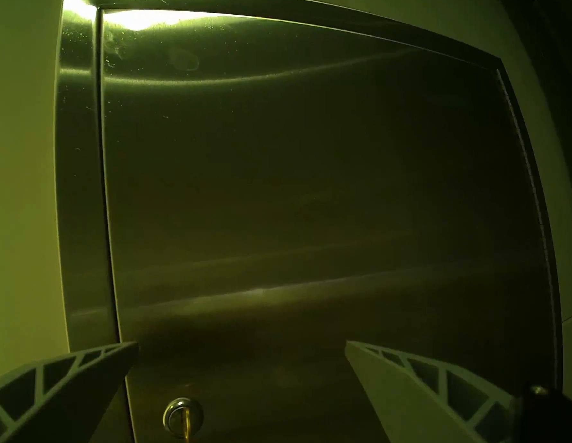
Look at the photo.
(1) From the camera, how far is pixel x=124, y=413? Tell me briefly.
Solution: Relative to the camera, pixel x=124, y=413 sits at a depth of 5.3 in.
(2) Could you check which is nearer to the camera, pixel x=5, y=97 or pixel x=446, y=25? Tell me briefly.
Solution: Looking at pixel x=5, y=97 and pixel x=446, y=25, what sits nearer the lens is pixel x=5, y=97.
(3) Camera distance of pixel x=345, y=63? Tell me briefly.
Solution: The depth of pixel x=345, y=63 is 9.6 in.
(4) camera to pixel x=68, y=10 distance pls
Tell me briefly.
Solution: From the viewpoint of this photo, pixel x=68, y=10 is 6.7 in away.
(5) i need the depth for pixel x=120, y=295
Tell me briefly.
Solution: The distance from the camera to pixel x=120, y=295 is 5.8 in.
